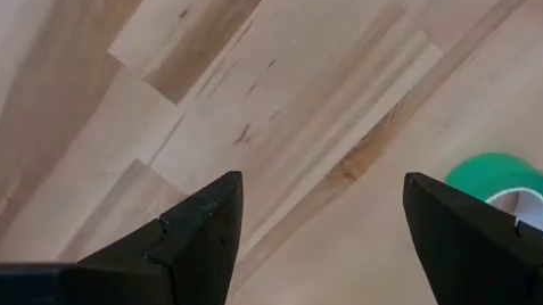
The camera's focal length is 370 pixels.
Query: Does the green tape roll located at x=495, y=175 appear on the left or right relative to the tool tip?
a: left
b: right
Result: b
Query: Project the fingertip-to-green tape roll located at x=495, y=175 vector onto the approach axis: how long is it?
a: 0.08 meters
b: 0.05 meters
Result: a
